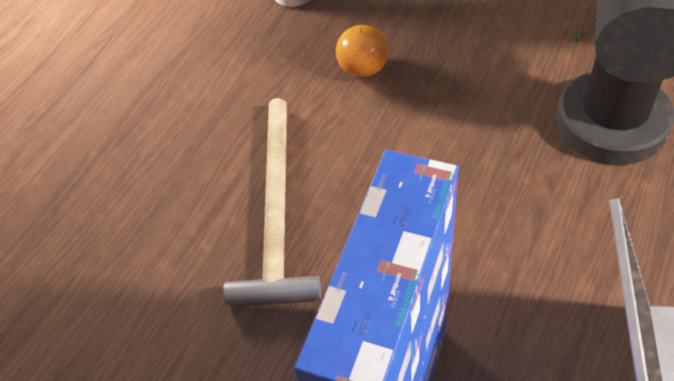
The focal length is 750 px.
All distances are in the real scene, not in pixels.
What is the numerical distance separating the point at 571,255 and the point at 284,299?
34.1cm

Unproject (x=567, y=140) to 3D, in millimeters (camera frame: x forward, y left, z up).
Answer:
(971, -300, 66)

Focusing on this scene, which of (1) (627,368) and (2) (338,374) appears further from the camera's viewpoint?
(1) (627,368)

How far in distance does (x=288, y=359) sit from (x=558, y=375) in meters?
0.293

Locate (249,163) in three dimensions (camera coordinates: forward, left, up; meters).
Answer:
(1.005, 0.117, 0.037)

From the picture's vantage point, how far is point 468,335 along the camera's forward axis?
0.832 metres

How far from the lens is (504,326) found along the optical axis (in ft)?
2.737

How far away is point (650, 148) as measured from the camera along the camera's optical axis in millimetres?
933

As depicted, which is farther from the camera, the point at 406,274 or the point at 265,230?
the point at 265,230

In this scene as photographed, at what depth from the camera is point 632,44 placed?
0.809 m

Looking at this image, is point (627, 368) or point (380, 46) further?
point (380, 46)

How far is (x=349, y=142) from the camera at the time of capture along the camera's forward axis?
3.322ft

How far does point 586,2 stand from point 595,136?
0.300 meters

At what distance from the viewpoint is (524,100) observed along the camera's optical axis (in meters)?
1.032

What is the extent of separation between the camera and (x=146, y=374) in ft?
2.742

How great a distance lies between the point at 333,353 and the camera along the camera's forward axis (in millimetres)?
506

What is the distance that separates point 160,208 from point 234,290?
0.603ft
